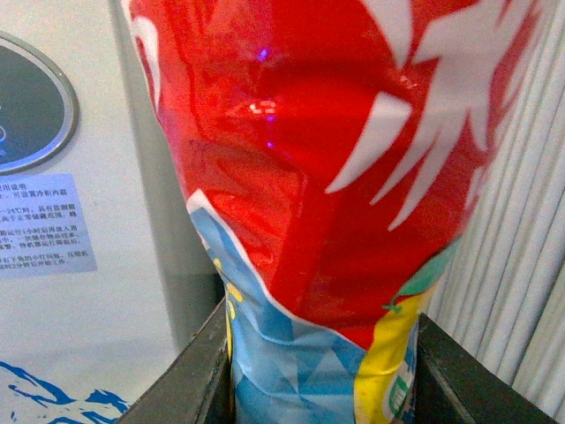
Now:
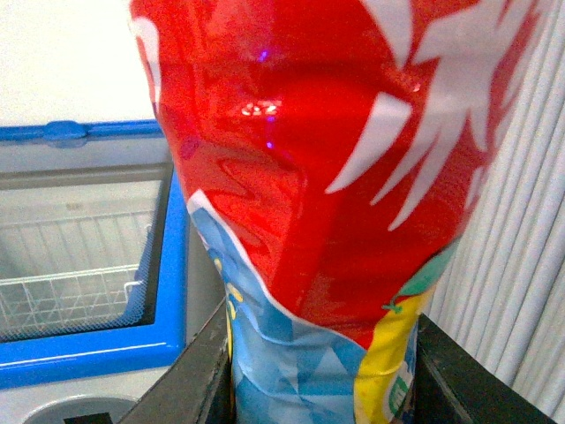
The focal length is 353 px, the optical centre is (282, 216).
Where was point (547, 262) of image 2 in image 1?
[547, 260]
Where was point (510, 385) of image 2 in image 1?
[511, 383]
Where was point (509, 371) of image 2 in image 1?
[510, 368]
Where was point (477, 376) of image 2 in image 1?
on the gripper
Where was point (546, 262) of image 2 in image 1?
[545, 260]
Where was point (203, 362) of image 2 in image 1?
on the gripper
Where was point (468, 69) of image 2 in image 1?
moved
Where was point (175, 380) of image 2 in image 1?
on the gripper
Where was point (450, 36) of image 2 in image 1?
moved
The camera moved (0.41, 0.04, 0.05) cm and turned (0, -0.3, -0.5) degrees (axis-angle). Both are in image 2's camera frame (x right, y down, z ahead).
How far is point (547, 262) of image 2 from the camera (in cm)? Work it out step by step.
Match in image 1: (547, 260)
Lens distortion: small
With the camera's turn undone = (547, 260) rotated by (0, 0.3, 0.5) degrees = (550, 263)
Shift in x = 550 − 547 = 3 px, too small to triangulate
Estimated depth ≈ 46.1 cm
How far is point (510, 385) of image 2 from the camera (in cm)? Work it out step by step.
Match in image 1: (511, 383)
Lens distortion: small
With the camera's turn undone = (511, 383) rotated by (0, 0.3, 0.5) degrees = (512, 386)
Shift in x = 512 − 510 = 2 px, too small to triangulate
Estimated depth ≈ 56.0 cm
